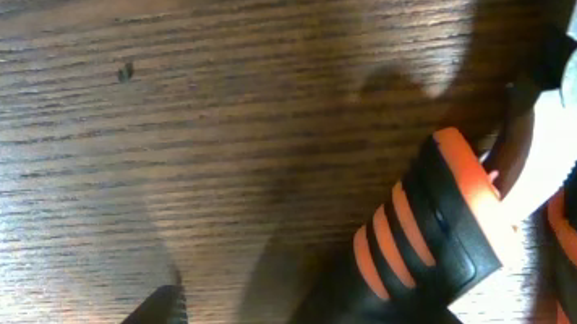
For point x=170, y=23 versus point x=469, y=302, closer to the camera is point x=170, y=23.
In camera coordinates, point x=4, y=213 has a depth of 94 mm.
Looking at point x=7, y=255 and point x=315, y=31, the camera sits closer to point x=315, y=31.
